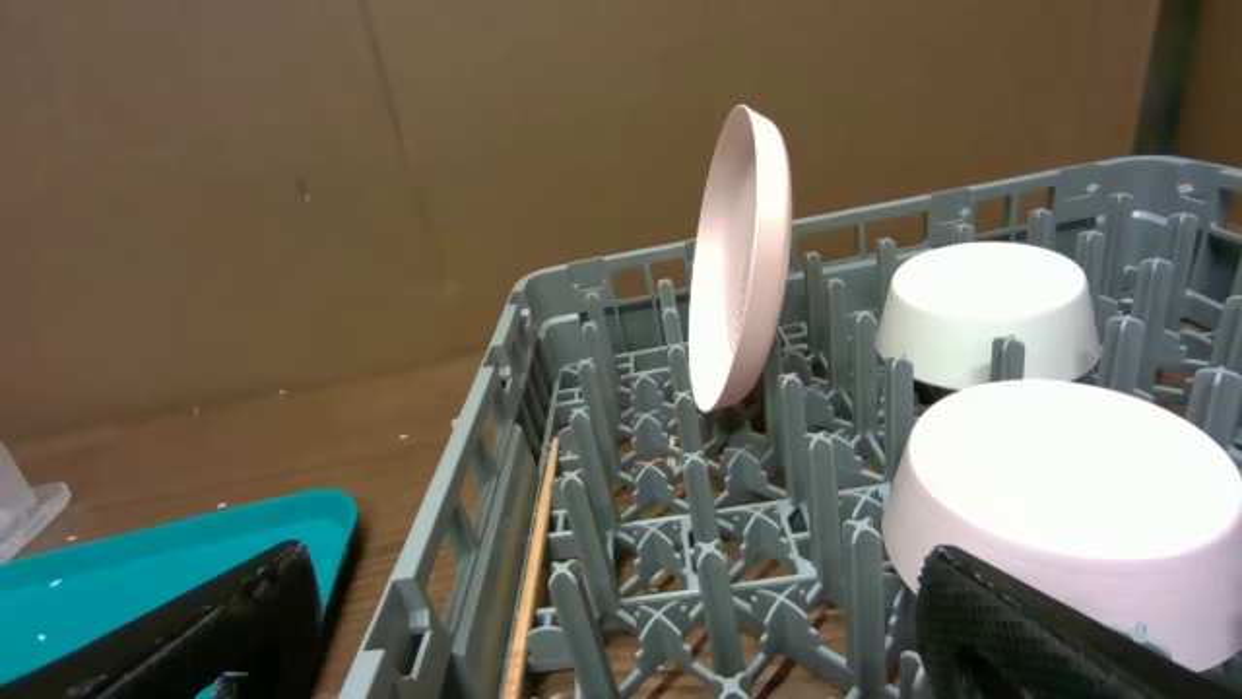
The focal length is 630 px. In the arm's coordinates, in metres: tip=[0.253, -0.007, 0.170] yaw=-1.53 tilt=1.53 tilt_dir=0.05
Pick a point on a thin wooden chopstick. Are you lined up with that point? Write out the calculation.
Thin wooden chopstick: pixel (534, 558)
Where the gripper would land, going straight down: below the picture
Error right in the picture ≈ -0.077 m
Error up in the picture ≈ 0.176 m
Picture right, in the arm's axes = (cos(yaw), sin(yaw)) = (cos(-1.53), sin(-1.53)) = (0.041, -0.999)
Picture up, in the arm's axes = (-sin(yaw), cos(yaw)) = (0.999, 0.041)
Move = error right · picture right + error up · picture up = -0.077 · (0.041, -0.999) + 0.176 · (0.999, 0.041) = (0.173, 0.084) m
Target = tip + move = (0.253, -0.007) + (0.173, 0.084) = (0.426, 0.077) m
Distance to move = √(0.173² + 0.084²) = 0.192 m
Lined up (within 0.02 m)? 0.192 ≥ 0.02, so no
